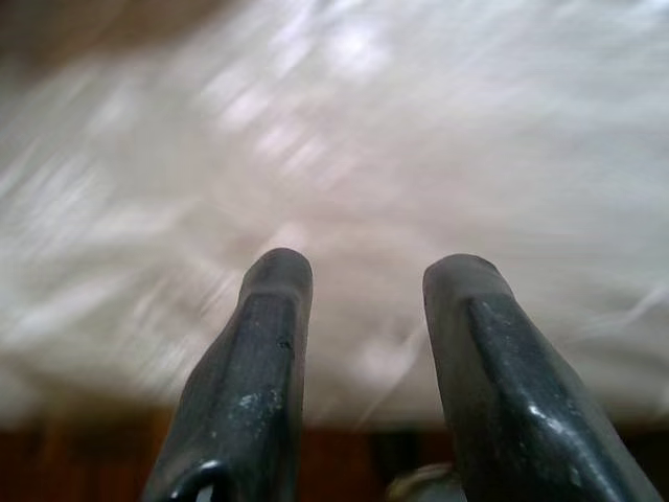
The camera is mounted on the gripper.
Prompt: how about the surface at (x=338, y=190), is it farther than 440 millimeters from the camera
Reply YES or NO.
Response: NO.

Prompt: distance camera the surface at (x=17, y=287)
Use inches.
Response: ~10 inches.

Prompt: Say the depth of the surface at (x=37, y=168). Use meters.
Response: ~0.27 meters.

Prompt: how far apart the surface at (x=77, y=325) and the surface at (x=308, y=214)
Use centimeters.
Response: ~16 centimeters.

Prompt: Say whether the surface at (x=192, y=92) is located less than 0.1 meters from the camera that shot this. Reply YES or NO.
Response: NO.

